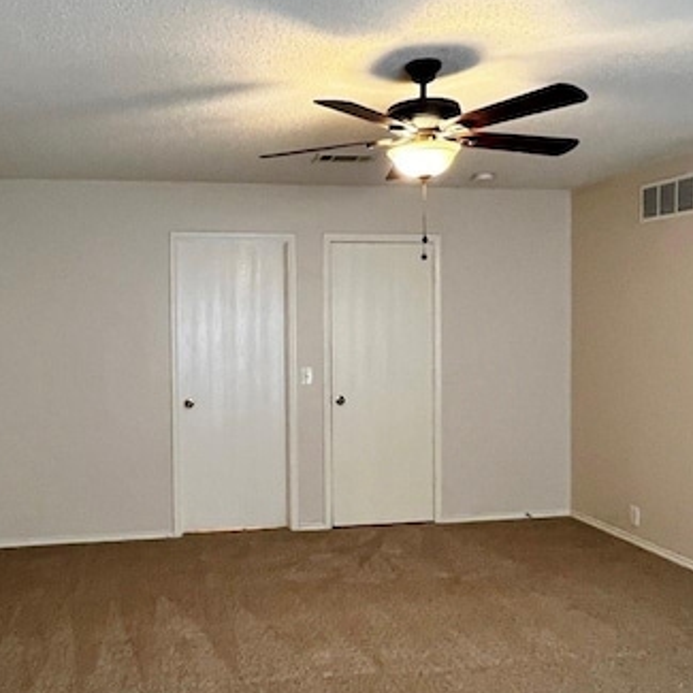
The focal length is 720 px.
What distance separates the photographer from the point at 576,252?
17.9 ft

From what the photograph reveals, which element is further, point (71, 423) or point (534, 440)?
point (534, 440)

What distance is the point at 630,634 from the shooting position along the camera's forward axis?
3483 mm

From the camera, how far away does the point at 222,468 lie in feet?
16.1

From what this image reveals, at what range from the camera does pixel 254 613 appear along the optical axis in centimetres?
358

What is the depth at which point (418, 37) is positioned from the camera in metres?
2.52

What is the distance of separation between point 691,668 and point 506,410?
8.08 ft

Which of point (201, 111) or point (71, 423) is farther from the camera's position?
point (71, 423)

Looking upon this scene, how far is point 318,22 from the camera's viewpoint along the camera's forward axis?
233cm

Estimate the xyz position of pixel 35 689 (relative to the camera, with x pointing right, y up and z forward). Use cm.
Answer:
(-126, -138, 273)

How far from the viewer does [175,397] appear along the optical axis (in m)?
4.76

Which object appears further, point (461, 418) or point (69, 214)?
point (461, 418)

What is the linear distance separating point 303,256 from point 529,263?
169cm

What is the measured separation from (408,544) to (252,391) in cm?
146

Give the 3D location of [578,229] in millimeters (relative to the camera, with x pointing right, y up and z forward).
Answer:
(1634, 839, 5442)

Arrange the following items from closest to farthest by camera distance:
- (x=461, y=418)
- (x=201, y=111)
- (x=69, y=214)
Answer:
(x=201, y=111)
(x=69, y=214)
(x=461, y=418)

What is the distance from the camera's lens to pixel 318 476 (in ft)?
16.6

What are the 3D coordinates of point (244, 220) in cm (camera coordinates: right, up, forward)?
(-72, 86, 487)

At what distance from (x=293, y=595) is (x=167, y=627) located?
0.74 m

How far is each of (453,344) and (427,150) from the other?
274 centimetres

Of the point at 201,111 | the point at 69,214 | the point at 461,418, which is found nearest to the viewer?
the point at 201,111

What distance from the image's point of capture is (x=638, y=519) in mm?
4868

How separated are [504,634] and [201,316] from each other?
270 cm
